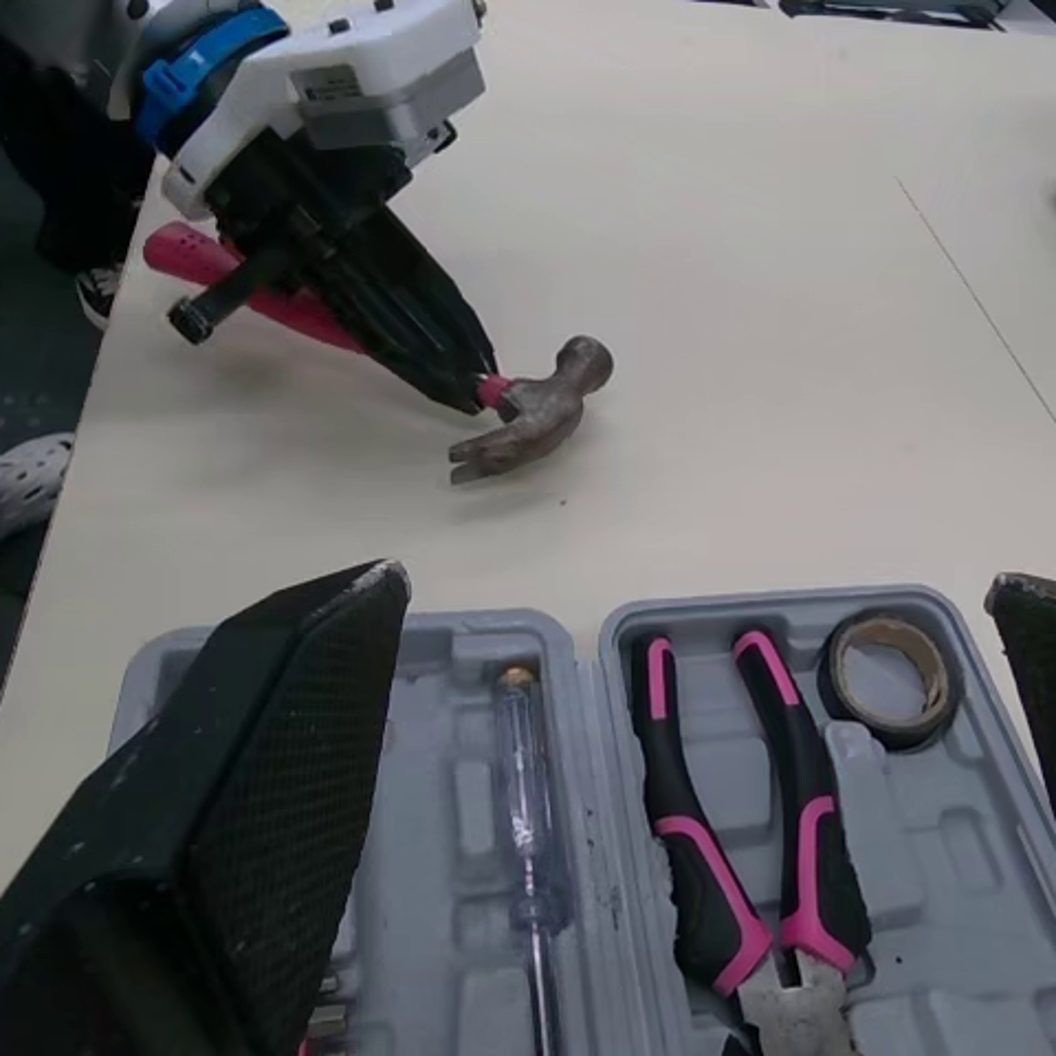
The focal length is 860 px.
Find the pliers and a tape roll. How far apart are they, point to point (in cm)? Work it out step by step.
Pliers: at (729, 951), depth ≈ 20.4 cm
Tape roll: at (865, 628), depth ≈ 27.2 cm
Difference across the image ≈ 8.6 cm
Depth difference = 27.2 - 20.4 = 6.8 cm
Total distance = √(difference across the image² + depth difference²) = √(8.6² + 6.8²) = 11.0 cm
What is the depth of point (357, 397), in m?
0.319
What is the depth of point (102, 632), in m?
0.252
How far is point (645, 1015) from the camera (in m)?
0.195
